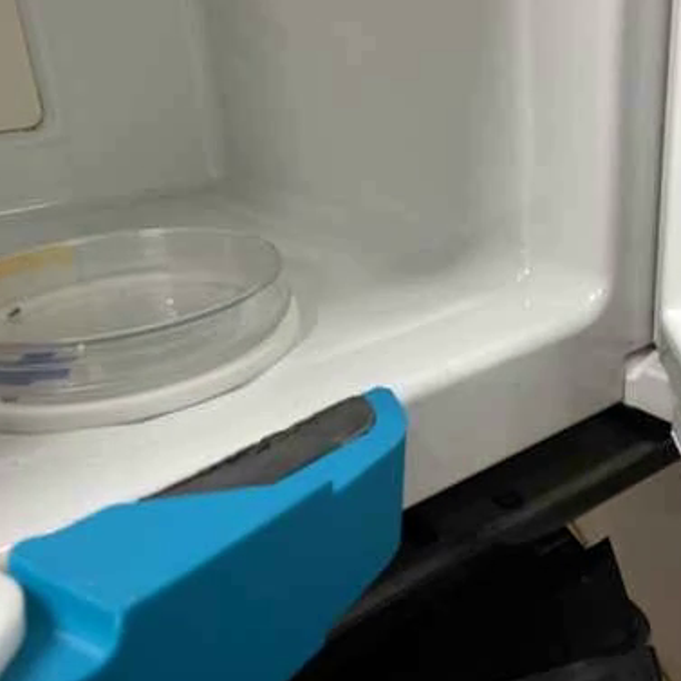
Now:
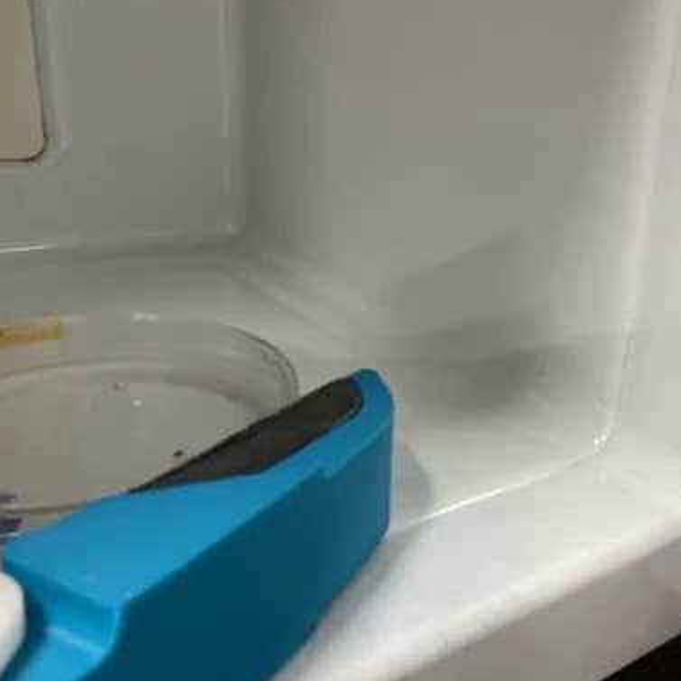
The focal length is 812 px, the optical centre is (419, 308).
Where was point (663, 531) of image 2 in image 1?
[569, 323]
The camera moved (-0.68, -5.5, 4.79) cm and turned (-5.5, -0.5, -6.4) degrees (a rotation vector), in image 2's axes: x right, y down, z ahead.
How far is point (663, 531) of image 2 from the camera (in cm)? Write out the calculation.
In image 1: (569, 323)
Lens distortion: small
Corrected for the turn = (569, 323) rotated by (5.5, 0.5, 6.4) degrees = (578, 262)
Shift in y = 262 − 531 = -269 px
Pixels from centre = 262 − 308 = -46 px
Depth = (focal length × move down − pixels from centre × move ahead) / shift = (812 × (-5.5) − (-46) × 4.79) / (-269) = (-4466 − (-220.34)) / (-269) = -4245.66 / (-269) = 15.8 cm
